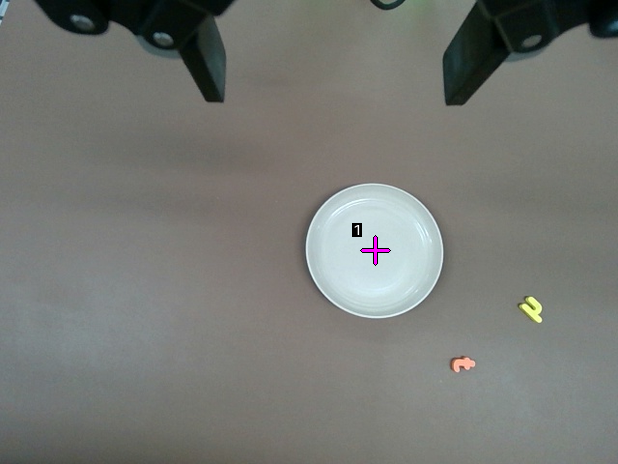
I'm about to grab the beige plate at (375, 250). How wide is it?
~201 mm
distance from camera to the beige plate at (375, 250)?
~561 mm
